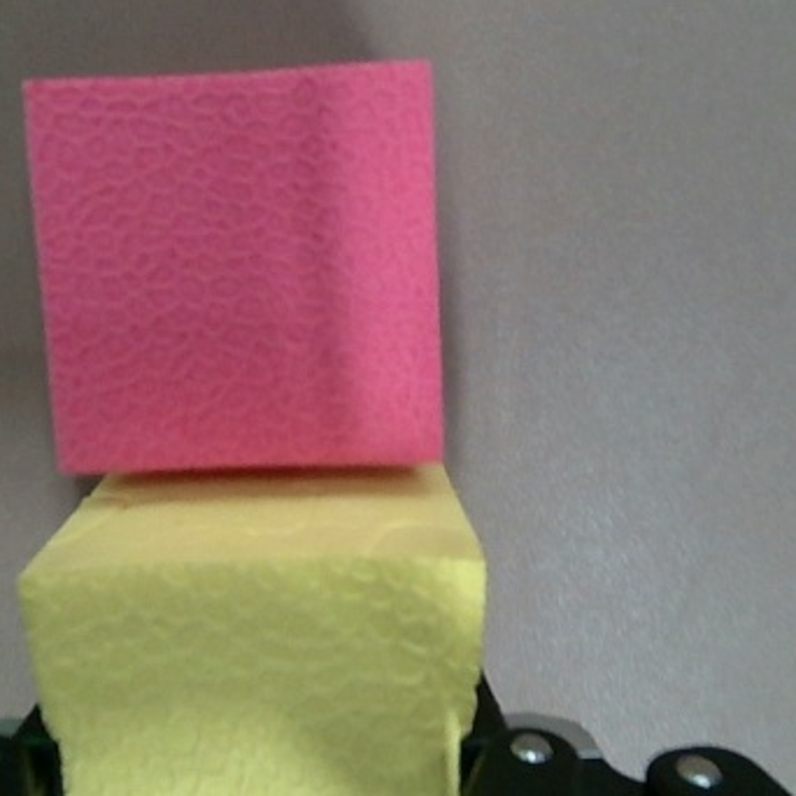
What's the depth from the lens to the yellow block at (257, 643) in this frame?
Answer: ~0.114 m.
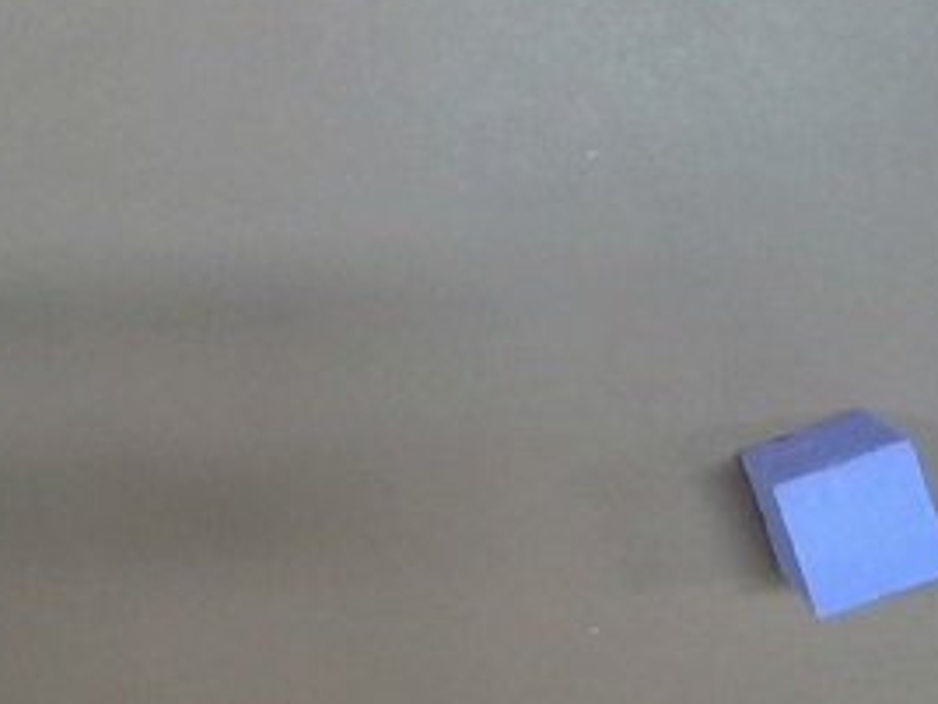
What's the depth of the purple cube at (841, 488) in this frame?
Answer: ~0.539 m.
